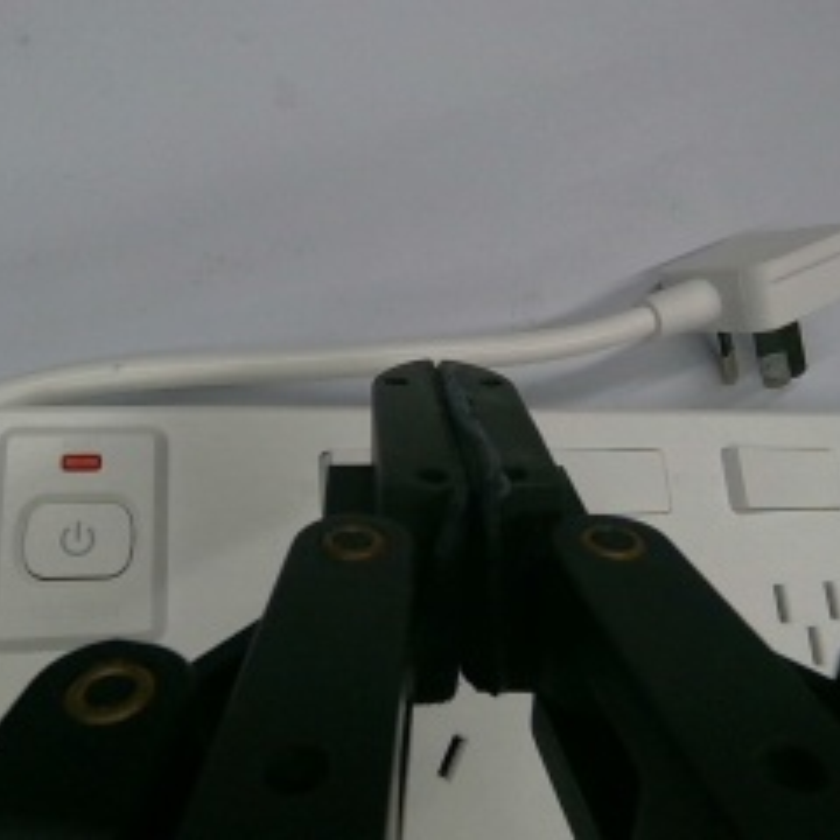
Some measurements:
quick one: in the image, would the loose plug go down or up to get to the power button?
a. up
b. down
b.
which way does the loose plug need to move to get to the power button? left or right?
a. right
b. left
b.
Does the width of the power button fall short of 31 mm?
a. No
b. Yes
b.
